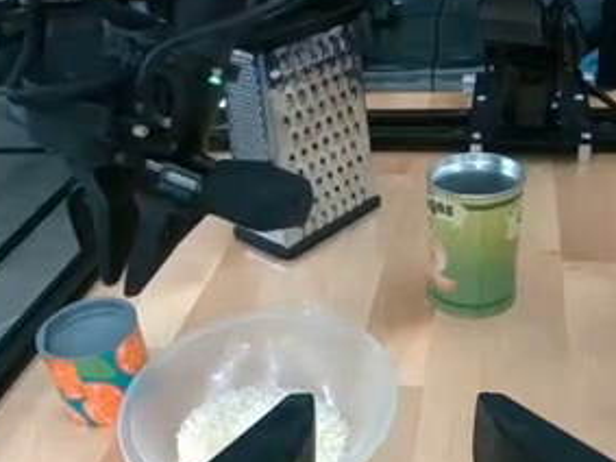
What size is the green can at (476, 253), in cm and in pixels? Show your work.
Physical span ≈ 12.3 cm
Endpoints: (476, 144), (476, 314)
Span in the image = 314 - 144 = 170 px
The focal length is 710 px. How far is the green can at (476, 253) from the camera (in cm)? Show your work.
Distance = focal length · physical span / span in the image = 710 · 12.3 / 170 = 51.4 cm
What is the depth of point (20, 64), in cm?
34.5
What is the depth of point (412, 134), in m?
0.76
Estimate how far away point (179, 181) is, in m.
0.39
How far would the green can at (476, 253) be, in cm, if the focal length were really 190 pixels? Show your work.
Distance = focal length · physical span / span in the image = 190 · 12.3 / 170 = 13.7 cm
